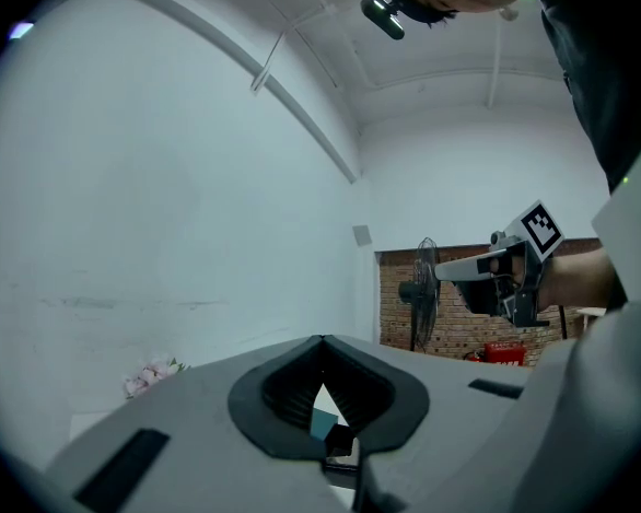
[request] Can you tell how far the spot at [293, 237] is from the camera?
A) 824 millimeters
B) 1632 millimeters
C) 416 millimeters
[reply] A
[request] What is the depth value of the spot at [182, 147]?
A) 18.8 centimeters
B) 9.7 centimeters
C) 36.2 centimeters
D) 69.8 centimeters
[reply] C
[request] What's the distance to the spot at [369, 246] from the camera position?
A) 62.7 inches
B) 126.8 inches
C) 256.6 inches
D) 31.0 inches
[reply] A
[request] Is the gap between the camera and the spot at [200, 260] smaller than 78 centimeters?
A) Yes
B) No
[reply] A
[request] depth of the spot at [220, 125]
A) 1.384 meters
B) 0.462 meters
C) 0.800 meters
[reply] B
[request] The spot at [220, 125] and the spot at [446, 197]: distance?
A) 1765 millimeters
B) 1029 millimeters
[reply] A
